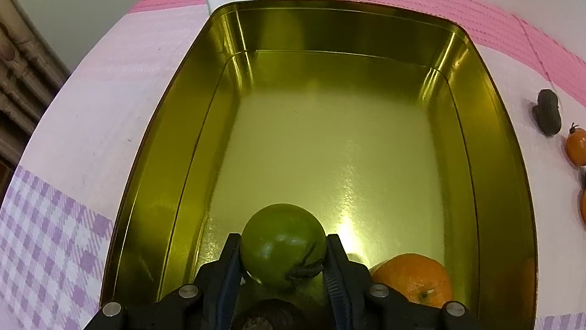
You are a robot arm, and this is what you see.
Would a left-to-right scan of this photo reach the orange fruit at x=414, y=275 before the green tomato at x=284, y=239?
Answer: no
Splitting the picture with one vertical line so the green tomato at x=284, y=239 and the orange fruit at x=414, y=275 land on different sides, which side gets the green tomato at x=284, y=239: right or left?
Answer: left
